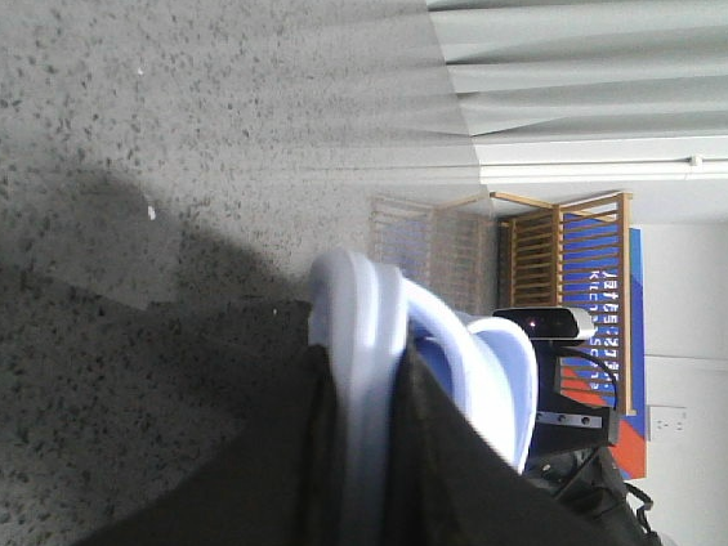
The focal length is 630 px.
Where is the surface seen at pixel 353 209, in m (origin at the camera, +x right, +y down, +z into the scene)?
(-0.006, -0.039, 0.387)

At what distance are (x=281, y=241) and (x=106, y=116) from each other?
12.2 centimetres

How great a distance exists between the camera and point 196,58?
8.16 inches

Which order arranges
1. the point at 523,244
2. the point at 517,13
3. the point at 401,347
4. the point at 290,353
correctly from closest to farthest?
1. the point at 401,347
2. the point at 290,353
3. the point at 517,13
4. the point at 523,244

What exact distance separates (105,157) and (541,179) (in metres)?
1.071

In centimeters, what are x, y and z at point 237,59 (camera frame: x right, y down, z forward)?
(-4.7, -8.0, 23.5)

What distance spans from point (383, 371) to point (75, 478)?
0.092 m

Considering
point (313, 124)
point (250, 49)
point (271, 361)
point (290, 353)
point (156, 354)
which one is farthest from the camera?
point (313, 124)

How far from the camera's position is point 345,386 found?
113 mm

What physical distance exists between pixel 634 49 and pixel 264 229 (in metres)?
0.610

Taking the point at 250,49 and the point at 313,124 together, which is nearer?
the point at 250,49

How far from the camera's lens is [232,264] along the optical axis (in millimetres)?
235

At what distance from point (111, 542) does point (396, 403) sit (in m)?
0.060

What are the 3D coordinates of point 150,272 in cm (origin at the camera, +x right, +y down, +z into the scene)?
(-6.3, 0.0, 18.6)

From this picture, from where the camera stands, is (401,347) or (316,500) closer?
(316,500)

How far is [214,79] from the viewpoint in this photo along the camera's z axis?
0.718 ft

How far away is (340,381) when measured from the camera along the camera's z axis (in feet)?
0.373

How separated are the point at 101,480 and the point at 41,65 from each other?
105 millimetres

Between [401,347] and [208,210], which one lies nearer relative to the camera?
[401,347]

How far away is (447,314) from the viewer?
6.55 inches

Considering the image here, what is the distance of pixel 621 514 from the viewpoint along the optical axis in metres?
0.503

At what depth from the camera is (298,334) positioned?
302 mm

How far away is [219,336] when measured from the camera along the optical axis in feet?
0.747
